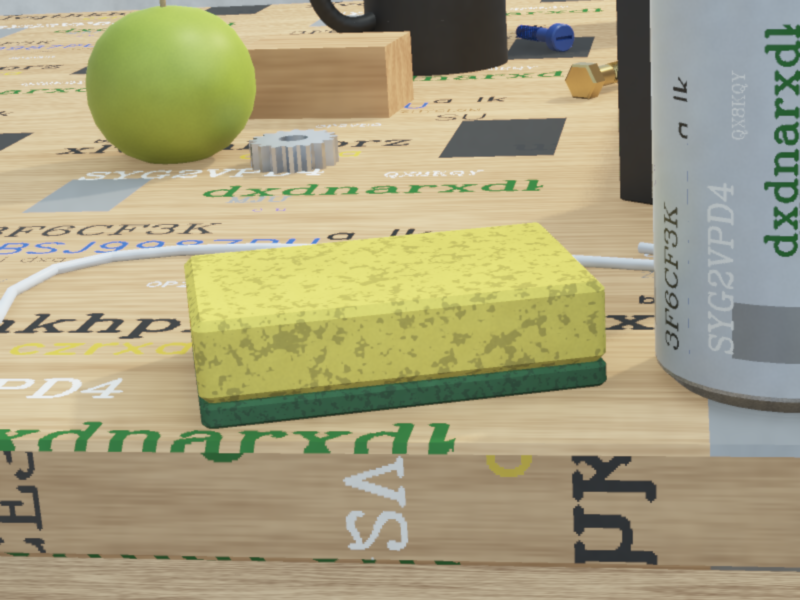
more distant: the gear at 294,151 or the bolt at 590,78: the bolt
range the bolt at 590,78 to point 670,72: 38.9 centimeters
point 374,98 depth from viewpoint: 73.3 centimeters
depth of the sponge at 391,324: 37.5 centimeters
